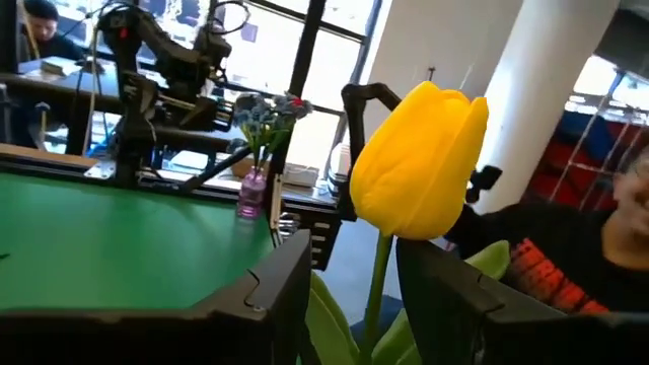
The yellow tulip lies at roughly 3.6 inches from the camera.
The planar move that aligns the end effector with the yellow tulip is 0.6 inches to the right and 1.2 inches up.
